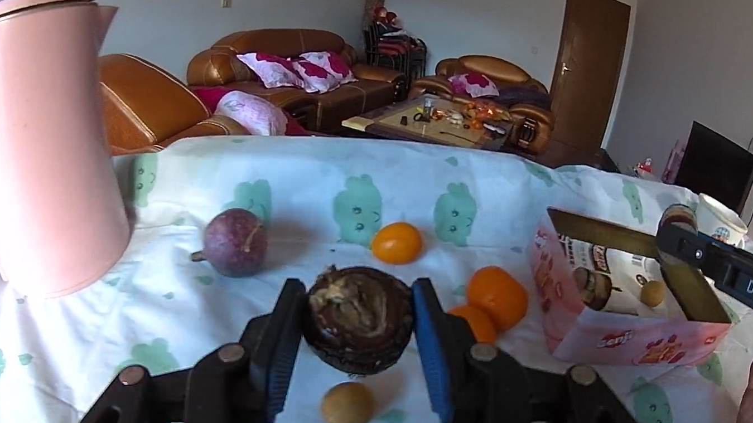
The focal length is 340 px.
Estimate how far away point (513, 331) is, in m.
0.217
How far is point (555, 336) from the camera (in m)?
0.198
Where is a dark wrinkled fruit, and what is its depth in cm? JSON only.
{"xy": [359, 315], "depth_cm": 10.2}
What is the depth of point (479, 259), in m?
0.291
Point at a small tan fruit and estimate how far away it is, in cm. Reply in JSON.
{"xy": [350, 406], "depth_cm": 14.2}
